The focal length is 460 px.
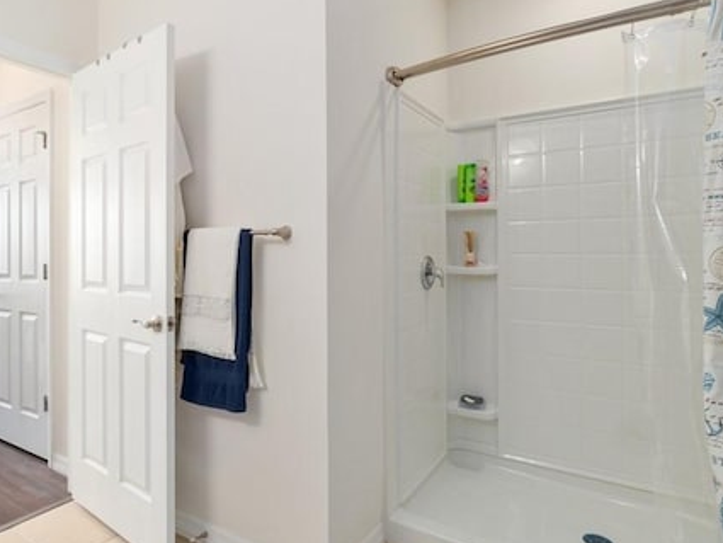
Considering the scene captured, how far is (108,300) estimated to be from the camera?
1.87 m

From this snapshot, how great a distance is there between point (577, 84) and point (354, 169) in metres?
1.35

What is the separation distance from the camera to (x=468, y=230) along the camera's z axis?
266 cm

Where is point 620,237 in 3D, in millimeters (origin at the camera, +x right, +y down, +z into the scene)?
(1188, -167, 2251)

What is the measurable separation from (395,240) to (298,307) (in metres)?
0.60

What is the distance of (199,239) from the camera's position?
68.9 inches

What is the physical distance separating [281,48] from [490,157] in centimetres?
138

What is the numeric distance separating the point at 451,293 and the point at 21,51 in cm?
246

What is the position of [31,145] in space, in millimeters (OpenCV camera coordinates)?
(-1945, -741, 2493)

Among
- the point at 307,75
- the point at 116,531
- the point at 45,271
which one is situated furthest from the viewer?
the point at 45,271

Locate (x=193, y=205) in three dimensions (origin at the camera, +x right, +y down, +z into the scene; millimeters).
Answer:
(-718, -283, 1869)

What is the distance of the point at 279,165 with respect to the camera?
5.44 ft

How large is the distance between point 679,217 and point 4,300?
11.4ft

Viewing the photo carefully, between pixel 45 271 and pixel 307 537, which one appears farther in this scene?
pixel 45 271

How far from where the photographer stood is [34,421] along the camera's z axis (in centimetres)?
259

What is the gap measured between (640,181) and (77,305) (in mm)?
2308

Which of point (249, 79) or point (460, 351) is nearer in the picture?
point (249, 79)

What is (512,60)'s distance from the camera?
2452mm

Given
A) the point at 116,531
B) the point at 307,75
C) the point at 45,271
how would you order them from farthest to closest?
the point at 45,271 > the point at 116,531 > the point at 307,75

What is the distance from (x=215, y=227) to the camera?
1802 mm

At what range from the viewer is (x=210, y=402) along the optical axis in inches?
68.9

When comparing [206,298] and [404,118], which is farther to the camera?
[404,118]

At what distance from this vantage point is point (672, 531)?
61.1 inches
